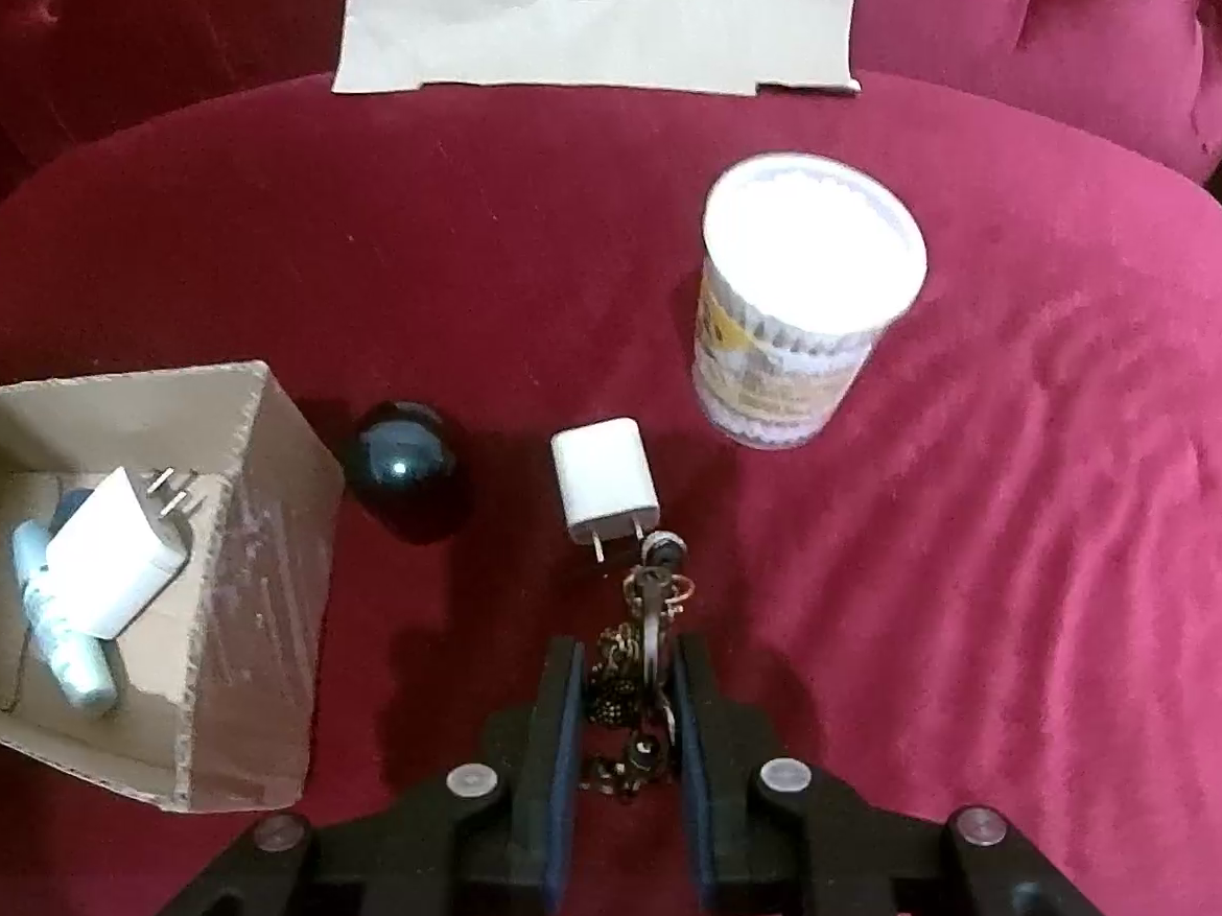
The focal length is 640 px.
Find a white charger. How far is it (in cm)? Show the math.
Location: (606, 487)
Endpoints: (589, 425), (618, 536)
Size in the image = √((618 − 589)² + (536 − 425)²) = 115 px
Physical size ≈ 3.5 cm
Distance from the camera = focal length × physical size / size in the image = 640 × 3.5 / 115 = 19.5 cm
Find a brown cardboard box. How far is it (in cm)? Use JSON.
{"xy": [211, 719], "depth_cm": 12.0}
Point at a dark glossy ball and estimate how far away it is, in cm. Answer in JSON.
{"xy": [403, 464], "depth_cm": 17.7}
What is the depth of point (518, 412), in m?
0.225
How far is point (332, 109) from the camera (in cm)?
30.2
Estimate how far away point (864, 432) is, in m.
0.225
